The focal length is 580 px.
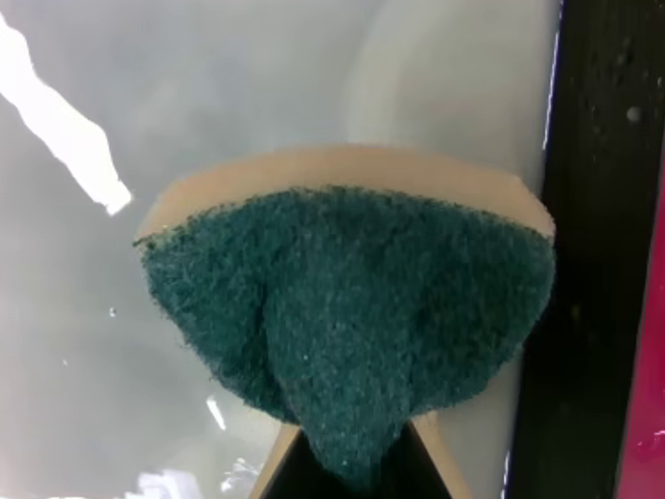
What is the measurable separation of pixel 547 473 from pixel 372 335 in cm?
9.3

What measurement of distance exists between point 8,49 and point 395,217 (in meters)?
0.114

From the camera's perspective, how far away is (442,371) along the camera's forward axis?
0.252 ft

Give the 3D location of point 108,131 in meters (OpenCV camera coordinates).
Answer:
(-0.054, -0.028, 0.141)

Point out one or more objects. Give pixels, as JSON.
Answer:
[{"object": "tan backing", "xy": [345, 169]}]

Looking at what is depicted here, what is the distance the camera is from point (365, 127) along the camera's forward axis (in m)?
0.144

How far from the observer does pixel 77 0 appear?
5.39 inches

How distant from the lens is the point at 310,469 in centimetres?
7.6

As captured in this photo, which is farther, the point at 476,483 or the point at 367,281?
the point at 476,483

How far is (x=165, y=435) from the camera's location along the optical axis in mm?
152

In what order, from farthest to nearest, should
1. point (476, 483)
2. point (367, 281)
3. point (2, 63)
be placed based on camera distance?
point (476, 483) > point (2, 63) > point (367, 281)

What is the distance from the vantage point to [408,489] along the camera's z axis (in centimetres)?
6.9

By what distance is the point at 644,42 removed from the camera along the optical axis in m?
0.114

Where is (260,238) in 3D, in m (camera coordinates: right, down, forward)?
(-0.009, -0.001, 0.072)

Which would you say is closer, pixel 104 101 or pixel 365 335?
pixel 365 335

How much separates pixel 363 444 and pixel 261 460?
0.291ft

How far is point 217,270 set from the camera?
0.239 feet
